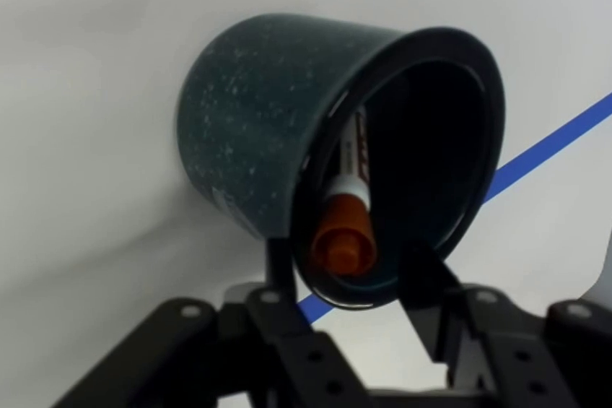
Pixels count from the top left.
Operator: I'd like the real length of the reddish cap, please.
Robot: 1.0 in
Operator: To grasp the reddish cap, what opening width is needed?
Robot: 0.7 in
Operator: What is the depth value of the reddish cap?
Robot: 6.2 in
